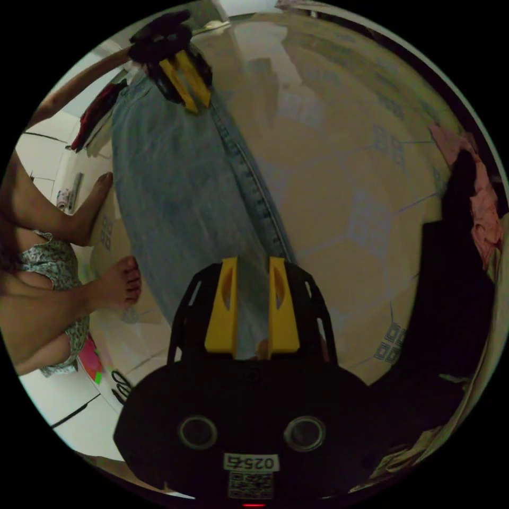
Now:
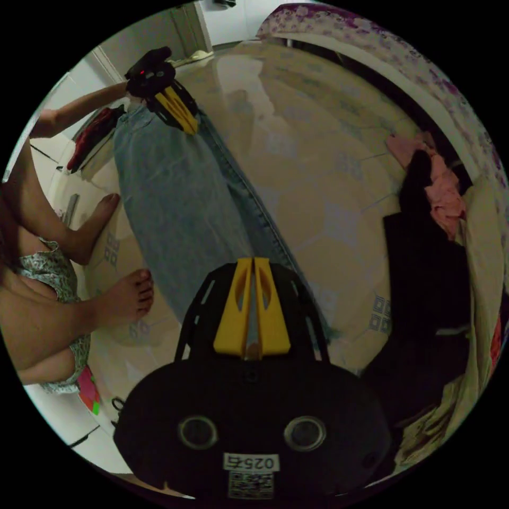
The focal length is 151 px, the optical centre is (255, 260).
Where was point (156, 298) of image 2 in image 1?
[143, 288]
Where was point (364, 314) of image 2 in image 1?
[372, 342]
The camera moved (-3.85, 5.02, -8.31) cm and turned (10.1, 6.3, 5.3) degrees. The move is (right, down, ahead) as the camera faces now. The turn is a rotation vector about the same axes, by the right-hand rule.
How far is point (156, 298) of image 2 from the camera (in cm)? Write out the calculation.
Match in image 1: (143, 288)
Lens distortion: too large to triangulate
Depth ≈ 35.6 cm
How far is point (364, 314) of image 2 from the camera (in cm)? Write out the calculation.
Match in image 1: (372, 342)
Lens distortion: too large to triangulate
Depth ≈ 30.4 cm
